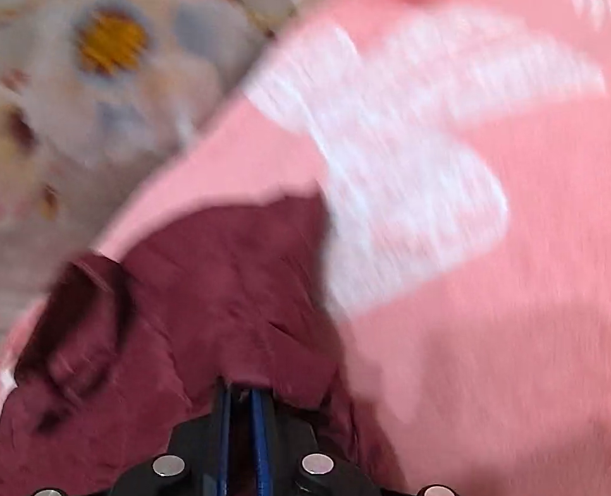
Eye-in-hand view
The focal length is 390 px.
Estimate the distance between the camera and the spot at pixel column 465, row 302. [millimetres] Roughly is fine.
Answer:
About 149 mm.
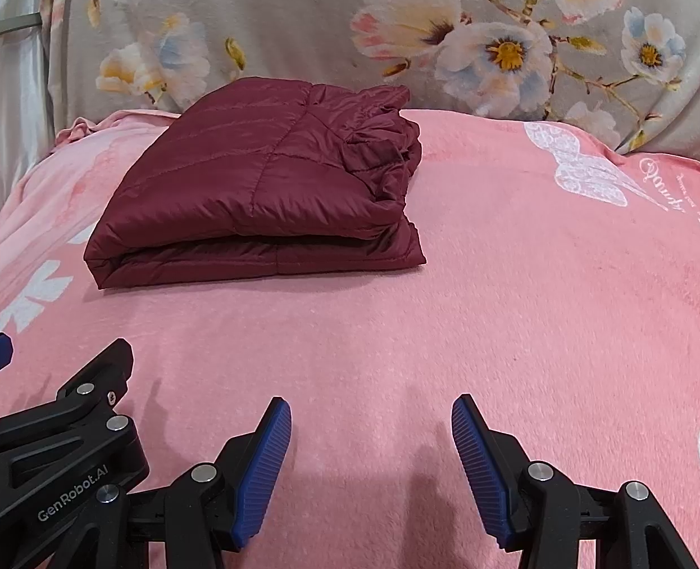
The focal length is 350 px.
Estimate the distance between the camera and the spot at pixel column 474, row 120. [millimetres] Roughly is fine.
Answer:
About 510 mm.
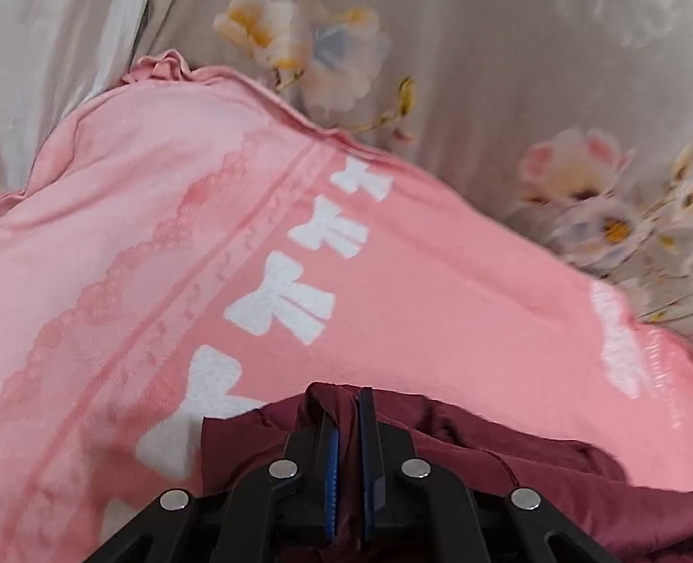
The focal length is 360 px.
Estimate the distance between the camera and the spot at pixel column 327, row 73. [millimetres] Roughly is fine.
Answer:
About 503 mm.
